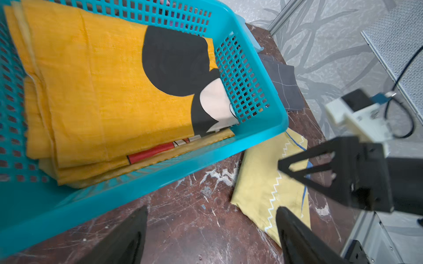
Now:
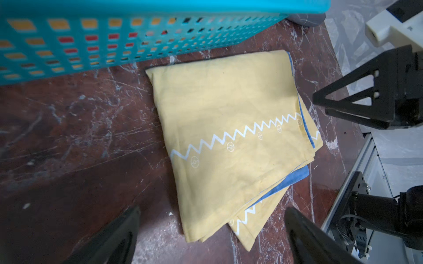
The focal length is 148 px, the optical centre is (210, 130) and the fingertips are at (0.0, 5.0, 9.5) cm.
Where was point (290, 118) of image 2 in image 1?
[278, 179]
